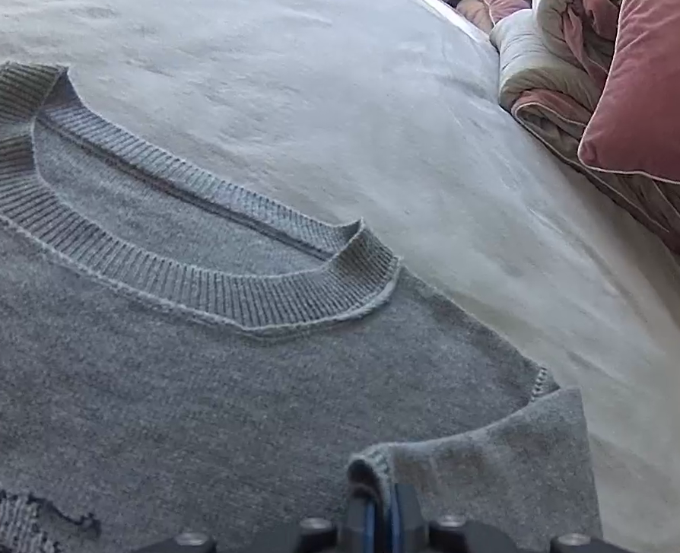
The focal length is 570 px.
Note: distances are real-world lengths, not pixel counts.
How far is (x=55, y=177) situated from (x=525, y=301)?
25.9cm

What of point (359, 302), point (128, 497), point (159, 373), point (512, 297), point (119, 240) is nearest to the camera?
point (128, 497)

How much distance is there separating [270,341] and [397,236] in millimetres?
126

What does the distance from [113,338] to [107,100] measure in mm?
140

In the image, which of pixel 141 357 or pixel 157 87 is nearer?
pixel 141 357

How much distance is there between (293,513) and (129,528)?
0.047 meters

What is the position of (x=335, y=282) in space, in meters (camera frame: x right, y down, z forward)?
(-0.002, 0.002, 0.232)

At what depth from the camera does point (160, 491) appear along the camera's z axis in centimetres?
13.2

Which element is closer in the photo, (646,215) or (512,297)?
(512,297)

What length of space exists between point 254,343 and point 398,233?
136mm

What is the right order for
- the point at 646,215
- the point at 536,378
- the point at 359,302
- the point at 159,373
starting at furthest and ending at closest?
the point at 646,215
the point at 536,378
the point at 359,302
the point at 159,373

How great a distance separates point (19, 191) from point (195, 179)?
0.076m

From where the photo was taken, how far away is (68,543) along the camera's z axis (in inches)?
4.29

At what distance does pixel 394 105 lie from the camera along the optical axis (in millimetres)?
439

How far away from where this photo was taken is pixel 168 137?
24.9 cm

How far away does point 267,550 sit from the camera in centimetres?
8.8

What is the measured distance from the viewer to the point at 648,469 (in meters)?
0.276

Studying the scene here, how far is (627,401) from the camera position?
12.31 inches

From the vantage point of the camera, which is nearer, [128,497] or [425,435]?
[128,497]

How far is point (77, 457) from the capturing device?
0.414 feet

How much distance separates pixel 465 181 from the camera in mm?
398

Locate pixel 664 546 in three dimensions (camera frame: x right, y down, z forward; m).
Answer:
(0.168, 0.135, 0.235)

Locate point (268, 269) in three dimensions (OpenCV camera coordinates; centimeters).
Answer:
(-2.8, -0.3, 21.8)
